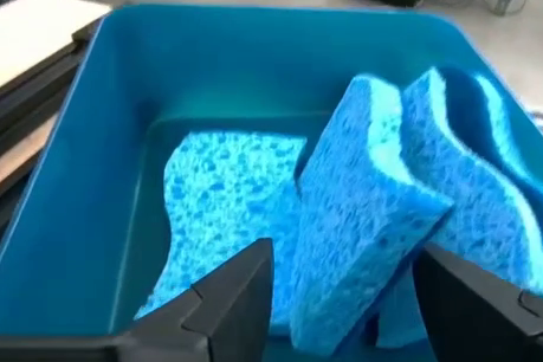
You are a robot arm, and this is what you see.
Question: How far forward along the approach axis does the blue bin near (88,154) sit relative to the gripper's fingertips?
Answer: 50 mm

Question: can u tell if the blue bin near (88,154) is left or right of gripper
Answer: Left

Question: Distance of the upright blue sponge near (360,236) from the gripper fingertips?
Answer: 7 mm

